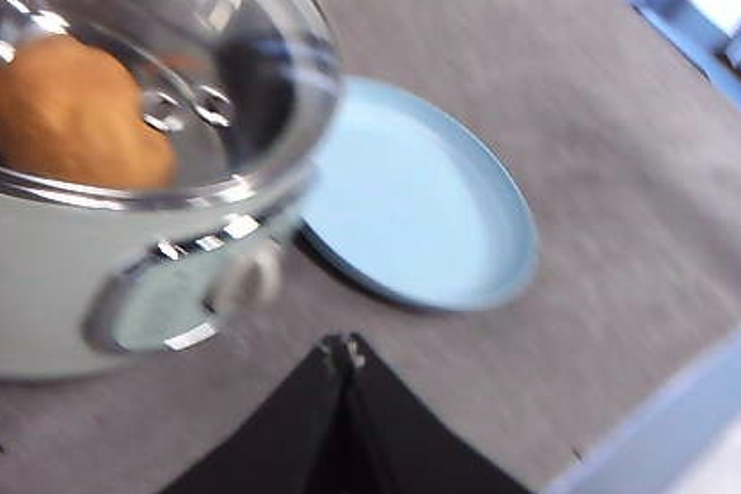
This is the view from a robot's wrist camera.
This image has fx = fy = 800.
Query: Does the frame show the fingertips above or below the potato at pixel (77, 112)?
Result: Below.
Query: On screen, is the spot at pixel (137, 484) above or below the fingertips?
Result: Below.
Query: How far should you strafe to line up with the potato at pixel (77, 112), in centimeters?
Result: 10.9 cm left.
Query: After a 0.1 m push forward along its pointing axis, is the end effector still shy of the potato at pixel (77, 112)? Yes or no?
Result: Yes.
